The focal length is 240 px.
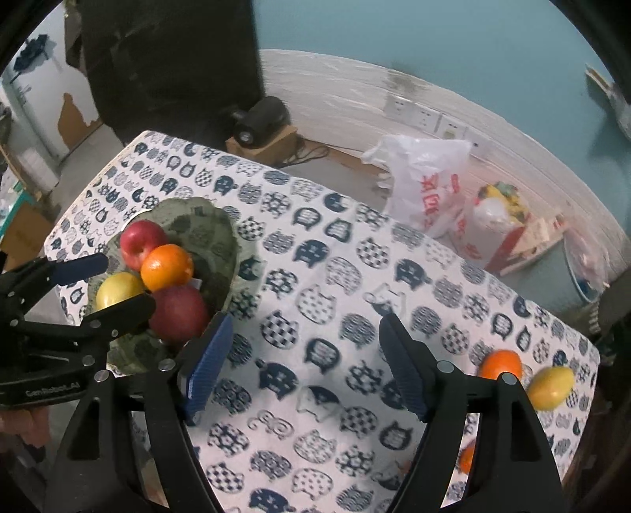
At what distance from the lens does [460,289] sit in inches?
10.01

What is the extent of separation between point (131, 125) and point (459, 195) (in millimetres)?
1063

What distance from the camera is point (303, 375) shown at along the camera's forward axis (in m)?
0.224

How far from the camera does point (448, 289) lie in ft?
0.847

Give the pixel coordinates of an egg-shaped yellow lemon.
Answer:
(551, 386)

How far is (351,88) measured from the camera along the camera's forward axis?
2.091 ft

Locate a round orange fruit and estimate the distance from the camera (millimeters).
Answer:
(501,364), 177 millimeters

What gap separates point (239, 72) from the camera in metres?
0.662

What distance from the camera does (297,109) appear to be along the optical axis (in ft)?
2.686

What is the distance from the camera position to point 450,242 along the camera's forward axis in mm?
699

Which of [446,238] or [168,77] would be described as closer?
[168,77]

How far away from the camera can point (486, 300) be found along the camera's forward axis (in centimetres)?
24.2

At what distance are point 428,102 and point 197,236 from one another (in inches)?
26.99

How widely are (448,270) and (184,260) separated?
0.319 m

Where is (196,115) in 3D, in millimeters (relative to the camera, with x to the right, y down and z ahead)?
(-358, -461, 650)

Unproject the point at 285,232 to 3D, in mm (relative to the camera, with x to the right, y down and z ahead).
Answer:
(-25, -30, 310)

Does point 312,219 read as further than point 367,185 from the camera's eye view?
No

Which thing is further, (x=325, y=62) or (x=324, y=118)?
(x=324, y=118)

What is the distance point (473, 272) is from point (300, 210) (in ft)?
0.791
